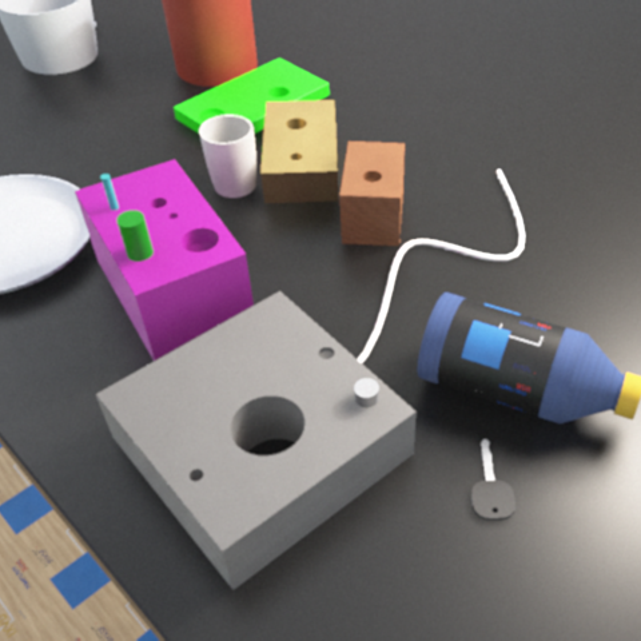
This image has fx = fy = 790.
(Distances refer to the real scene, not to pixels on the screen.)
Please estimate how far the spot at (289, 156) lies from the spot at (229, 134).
about 6.2 cm
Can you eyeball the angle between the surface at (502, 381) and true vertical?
about 19 deg
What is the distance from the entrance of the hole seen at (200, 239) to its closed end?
about 1.4 cm
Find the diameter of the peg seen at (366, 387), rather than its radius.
about 1.6 cm
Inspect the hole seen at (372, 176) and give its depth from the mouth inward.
about 0.8 cm
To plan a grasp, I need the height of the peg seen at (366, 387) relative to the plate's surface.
about 1.1 cm
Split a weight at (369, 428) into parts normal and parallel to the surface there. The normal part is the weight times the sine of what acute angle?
about 90 deg
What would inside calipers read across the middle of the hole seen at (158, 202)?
about 1.3 cm
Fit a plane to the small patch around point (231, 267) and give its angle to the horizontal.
about 89 deg
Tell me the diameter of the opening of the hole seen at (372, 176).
about 1.6 cm
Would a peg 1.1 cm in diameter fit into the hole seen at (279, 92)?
yes
